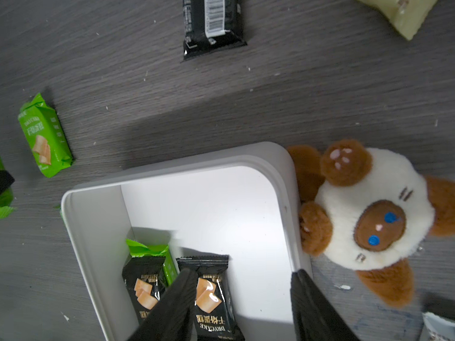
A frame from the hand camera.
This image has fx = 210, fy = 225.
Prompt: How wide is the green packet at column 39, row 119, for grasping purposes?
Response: That'd be about 4.1 centimeters.

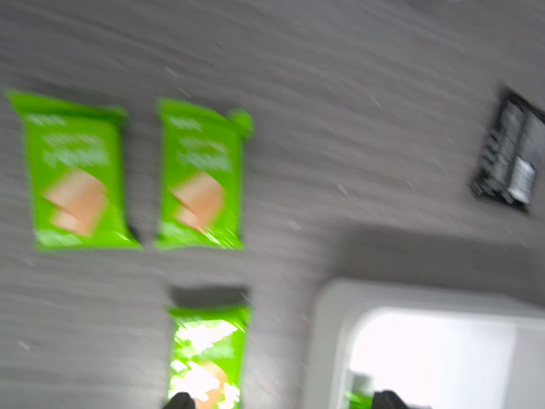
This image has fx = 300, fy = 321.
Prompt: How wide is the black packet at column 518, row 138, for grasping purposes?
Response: That'd be about 4.7 centimeters.

